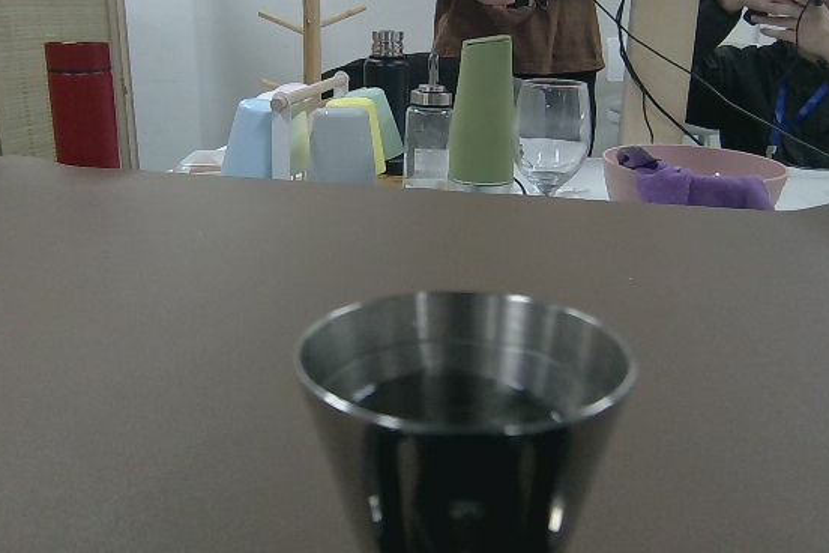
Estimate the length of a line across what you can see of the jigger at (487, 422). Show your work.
True size ≈ 8.0 cm
Opposite edges: (314, 422), (613, 422)
Size in pixels = 613 - 314 = 299 px
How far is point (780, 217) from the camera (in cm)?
56.4
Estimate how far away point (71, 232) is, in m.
0.502
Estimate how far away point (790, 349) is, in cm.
34.9
